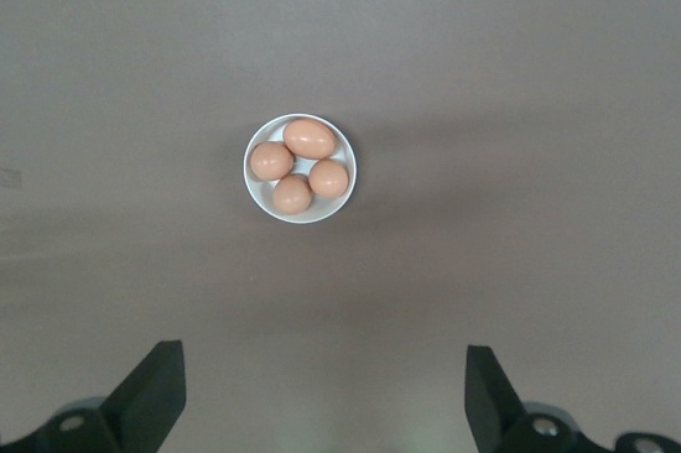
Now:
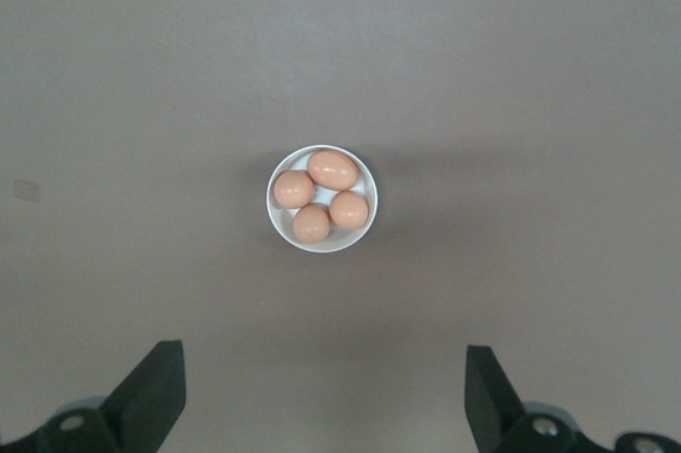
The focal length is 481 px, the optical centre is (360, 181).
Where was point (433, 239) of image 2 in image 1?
[419, 204]
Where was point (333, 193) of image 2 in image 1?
[312, 163]
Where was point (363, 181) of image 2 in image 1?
[342, 149]
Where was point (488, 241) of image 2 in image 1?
[475, 204]
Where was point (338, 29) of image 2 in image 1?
out of view
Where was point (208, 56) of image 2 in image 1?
[175, 29]
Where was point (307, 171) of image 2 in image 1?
[284, 141]
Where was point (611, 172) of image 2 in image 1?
[599, 126]
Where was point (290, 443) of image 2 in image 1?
[289, 413]
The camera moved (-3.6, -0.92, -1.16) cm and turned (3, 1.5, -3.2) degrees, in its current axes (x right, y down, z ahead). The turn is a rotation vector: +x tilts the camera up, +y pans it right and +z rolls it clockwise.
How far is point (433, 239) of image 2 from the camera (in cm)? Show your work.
In image 1: (419, 204)
Lens distortion: small
Without the rotation = (419, 204) rotated by (-3, -1.5, 3.2) degrees = (404, 232)
Parallax in x = 404 - 433 = -29 px
Pixels from centre = 404 - 360 = 44 px
Depth = (focal length * move right - pixels from centre * move ahead) / parallax = (481 * (-3.6) - 44 * (-1.16)) / (-29) = (-1731.6 - (-51.04)) / (-29) = -1680.56 / (-29) = 58.0 cm
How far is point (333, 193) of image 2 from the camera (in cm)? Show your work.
In image 1: (312, 163)
Lens distortion: small
Without the rotation = (312, 163) rotated by (-3, -1.5, 3.2) degrees = (300, 185)
Parallax in x = 300 - 333 = -33 px
Pixels from centre = 300 - 360 = -60 px
Depth = (focal length * move right - pixels from centre * move ahead) / parallax = (481 * (-3.6) - (-60) * (-1.16)) / (-33) = (-1731.6 - 69.6) / (-33) = -1801.2 / (-33) = 54.6 cm
